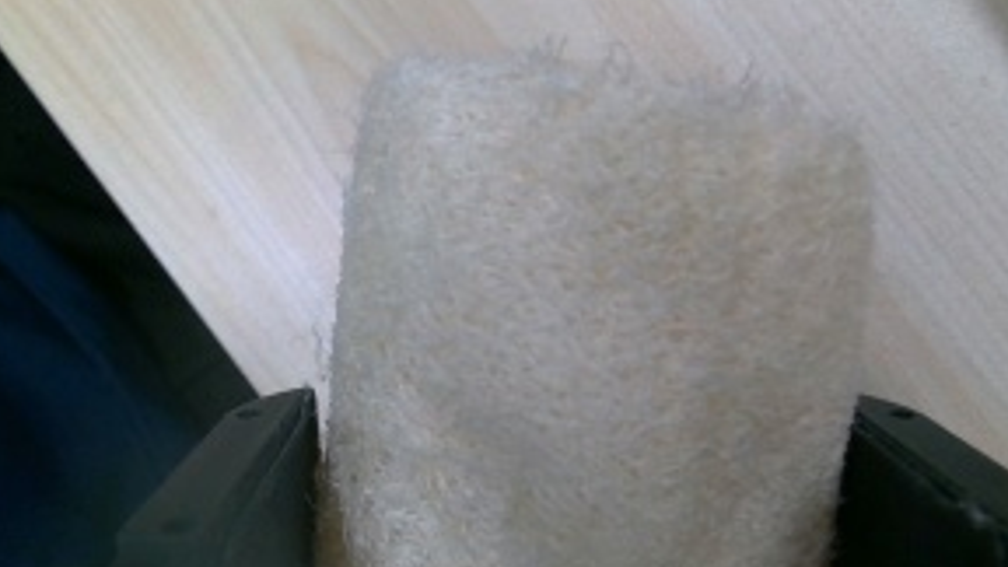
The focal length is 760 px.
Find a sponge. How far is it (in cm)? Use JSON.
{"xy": [596, 323], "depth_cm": 6.9}
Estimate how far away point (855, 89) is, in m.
0.140
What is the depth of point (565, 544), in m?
0.074
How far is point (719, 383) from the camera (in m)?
0.072
